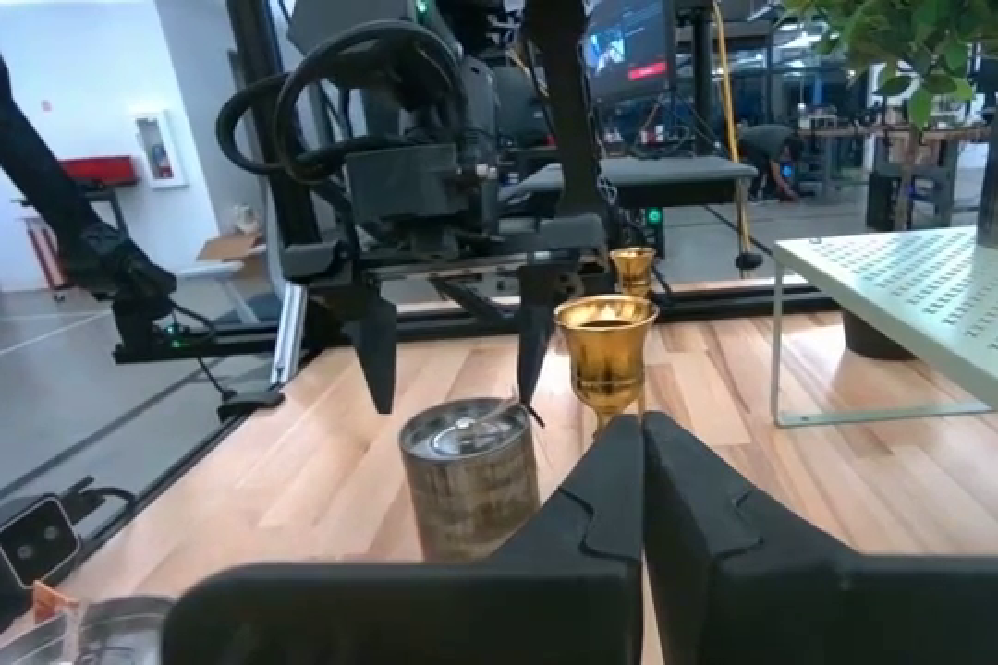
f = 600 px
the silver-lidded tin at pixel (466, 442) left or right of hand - Left
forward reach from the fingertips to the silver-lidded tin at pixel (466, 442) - 20 cm
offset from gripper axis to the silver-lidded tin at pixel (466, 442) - Left by 8 cm / down by 12 cm
